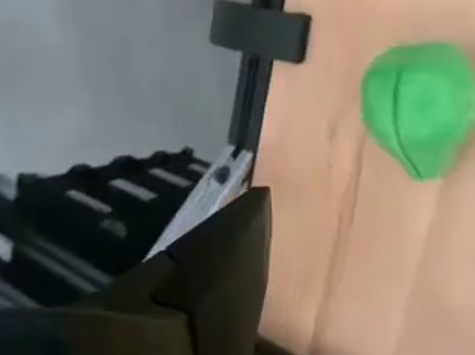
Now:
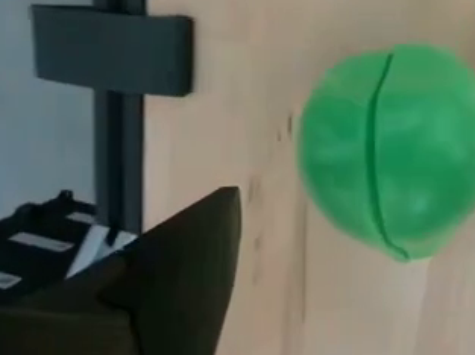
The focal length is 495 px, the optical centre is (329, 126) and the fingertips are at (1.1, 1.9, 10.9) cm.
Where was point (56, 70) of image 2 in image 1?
[224, 40]
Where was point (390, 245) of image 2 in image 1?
[410, 162]
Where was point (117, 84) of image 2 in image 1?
[259, 51]
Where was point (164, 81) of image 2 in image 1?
[288, 52]
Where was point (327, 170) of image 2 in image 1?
[375, 111]
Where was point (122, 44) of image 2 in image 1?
[266, 28]
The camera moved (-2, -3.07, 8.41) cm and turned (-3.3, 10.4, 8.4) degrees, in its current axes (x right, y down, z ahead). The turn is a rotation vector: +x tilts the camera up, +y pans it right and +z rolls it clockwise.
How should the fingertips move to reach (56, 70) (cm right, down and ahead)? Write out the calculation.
Match in image 1: (224, 40)
Lens distortion: small
Corrected for the turn = (224, 40) rotated by (3.3, -10.4, -8.4) degrees = (109, 29)
Disparity in x = 109 - 56 = 53 px
Pixels from centre = 109 - 329 = -220 px
Depth = (focal length · move right - pixels from centre · move ahead) / disparity = (495 · (-2) - (-220) · 8.41) / 53 = (-990 - (-1850.2)) / 53 = 860.2 / 53 = 16.2 cm
Right of the camera = (x - centre x) · depth / focal length = (56 - 329) · 16.2 / 495 = -8.9 cm
Down from the camera = (y - centre y) · depth / focal length = (70 - 126) · 16.2 / 495 = -1.8 cm
From the fingertips = (right, down, depth) - fingertips = (-8.9, -1.8, 16.2) - (1.1, 1.9, 10.9) = (-10.0, -3.7, 5.3) cm
Between the fingers? no
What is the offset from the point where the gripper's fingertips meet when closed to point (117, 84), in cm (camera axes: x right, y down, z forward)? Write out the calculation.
Match in image 1: (259, 51)
Lens distortion: small
Corrected for the turn = (259, 51) rotated by (3.3, -10.4, -8.4) degrees = (150, 36)
Disparity in y = 36 - 84 = -48 px
Pixels from centre = 36 - 126 = -90 px
Depth = (focal length · move down - pixels from centre · move ahead) / disparity = (495 · (-3.07) - (-90) · 8.41) / (-48) = (-1519.65 - (-756.9)) / (-48) = -762.75 / (-48) = 15.9 cm
Right of the camera = (x - centre x) · depth / focal length = (117 - 329) · 15.9 / 495 = -6.8 cm
Down from the camera = (y - centre y) · depth / focal length = (84 - 126) · 15.9 / 495 = -1.3 cm
From the fingertips = (right, down, depth) - fingertips = (-6.8, -1.3, 15.9) - (1.1, 1.9, 10.9) = (-7.9, -3.2, 5.0) cm
Between the fingers? no
